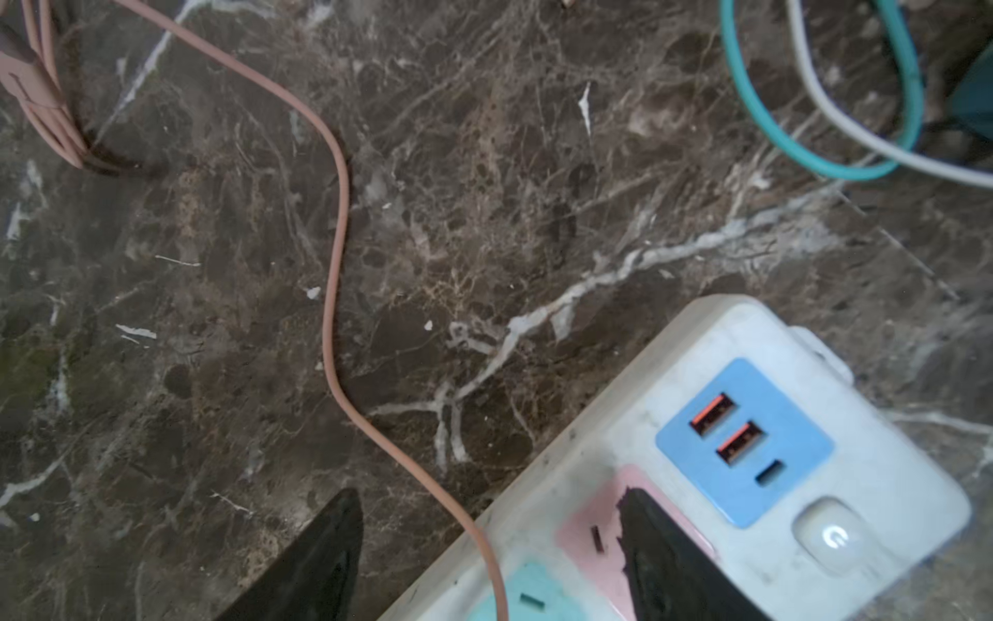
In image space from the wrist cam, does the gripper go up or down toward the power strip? Up.
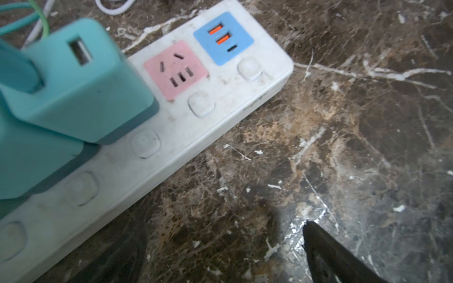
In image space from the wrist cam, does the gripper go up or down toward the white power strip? Up.
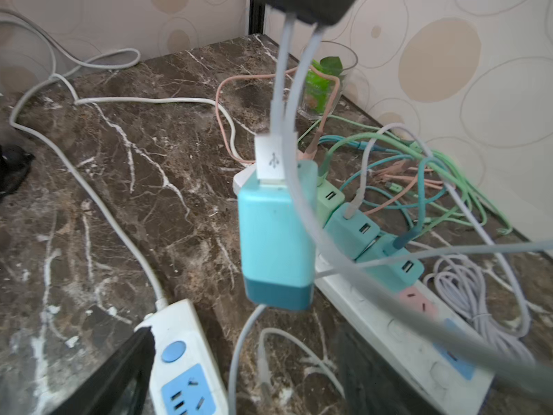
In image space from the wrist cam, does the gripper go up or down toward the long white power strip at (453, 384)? Down.
